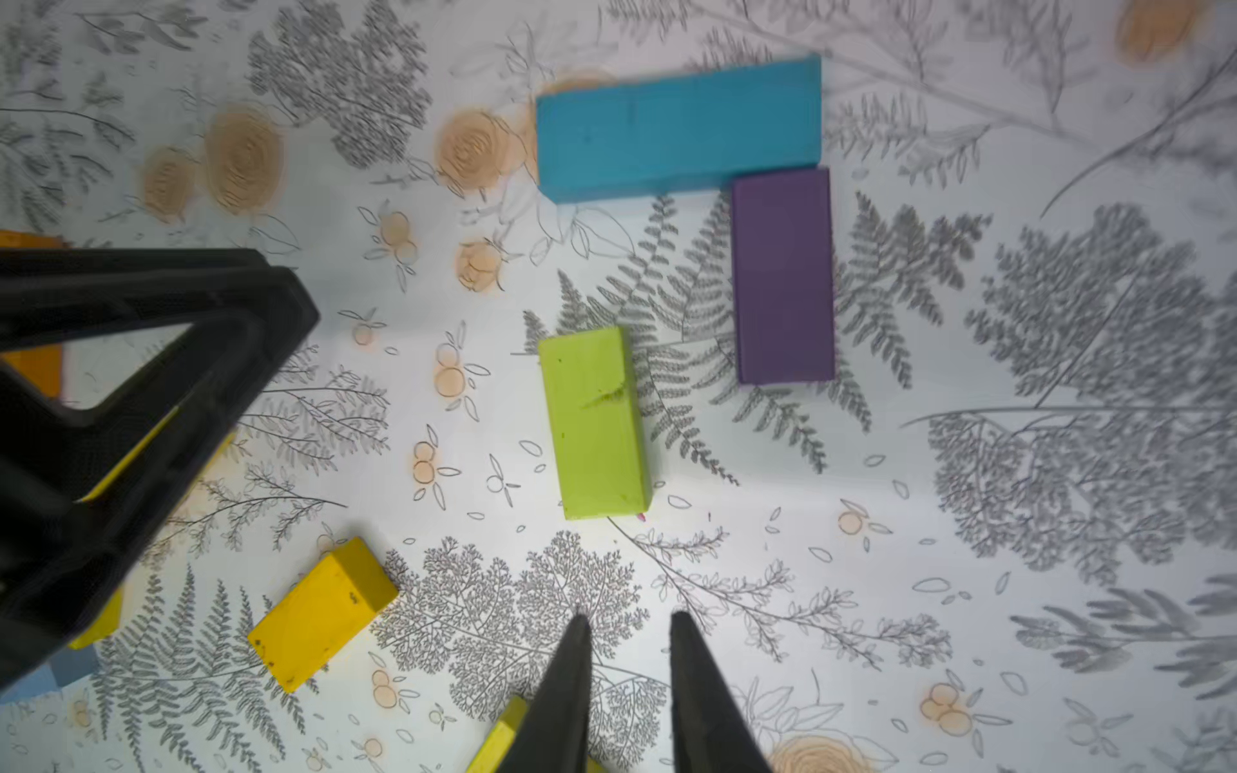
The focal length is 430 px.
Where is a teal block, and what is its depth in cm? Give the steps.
Position in the image: (667, 135)
Opposite edges: (538, 154), (821, 114)
Span in pixels = √((821 - 538)² + (154 - 114)²) = 286 px
Actual span ≈ 9.1 cm
Distance = focal length · actual span / span in pixels = 430 · 9.1 / 286 = 13.7 cm
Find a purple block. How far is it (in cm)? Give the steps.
Position in the image: (779, 202)
Opposite edges: (733, 278), (832, 274)
Span in pixels = √((832 - 733)² + (278 - 274)²) = 99 px
Actual span ≈ 3.0 cm
Distance = focal length · actual span / span in pixels = 430 · 3.0 / 99 = 13.0 cm
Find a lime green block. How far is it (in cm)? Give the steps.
Position in the image: (586, 361)
Opposite edges: (552, 431), (640, 418)
Span in pixels = √((640 - 552)² + (431 - 418)²) = 89 px
Actual span ≈ 3.2 cm
Distance = focal length · actual span / span in pixels = 430 · 3.2 / 89 = 15.5 cm
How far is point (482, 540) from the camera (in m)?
0.177
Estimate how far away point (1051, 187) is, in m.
0.135
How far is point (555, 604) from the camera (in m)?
0.173
